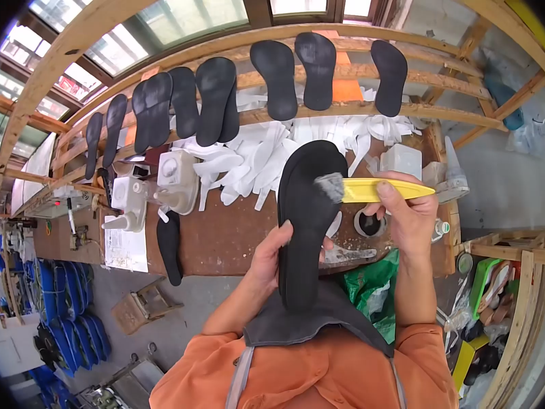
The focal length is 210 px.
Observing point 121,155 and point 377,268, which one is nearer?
point 121,155

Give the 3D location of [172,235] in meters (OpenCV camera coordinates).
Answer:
(-0.346, 0.103, 0.665)

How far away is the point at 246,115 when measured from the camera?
35.3 cm

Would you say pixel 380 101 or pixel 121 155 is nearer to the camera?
pixel 380 101

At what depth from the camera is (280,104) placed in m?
0.334

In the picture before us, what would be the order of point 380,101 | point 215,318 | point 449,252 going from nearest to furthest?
1. point 380,101
2. point 215,318
3. point 449,252

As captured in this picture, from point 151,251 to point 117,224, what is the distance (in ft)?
0.582

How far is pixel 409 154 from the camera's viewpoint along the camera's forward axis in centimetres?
51.4

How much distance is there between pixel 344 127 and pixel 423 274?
52.1cm

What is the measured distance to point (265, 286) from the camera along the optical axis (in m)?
0.319

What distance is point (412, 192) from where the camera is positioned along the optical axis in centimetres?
19.6

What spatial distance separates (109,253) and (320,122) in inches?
40.68

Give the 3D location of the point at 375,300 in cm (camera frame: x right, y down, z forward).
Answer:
(42.5, 39.4, 72.7)

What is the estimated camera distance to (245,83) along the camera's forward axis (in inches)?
14.14

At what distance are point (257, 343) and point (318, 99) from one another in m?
0.394

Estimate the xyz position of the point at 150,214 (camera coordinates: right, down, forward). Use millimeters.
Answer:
(-480, 35, 727)

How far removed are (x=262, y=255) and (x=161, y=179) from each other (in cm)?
50.0

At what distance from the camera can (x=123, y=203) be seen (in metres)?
0.613

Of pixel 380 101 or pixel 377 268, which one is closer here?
pixel 380 101

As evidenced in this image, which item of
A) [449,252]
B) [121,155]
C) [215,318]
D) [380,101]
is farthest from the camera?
[449,252]

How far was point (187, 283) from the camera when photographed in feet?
4.622

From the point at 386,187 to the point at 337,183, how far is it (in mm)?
56

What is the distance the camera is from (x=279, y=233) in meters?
0.269
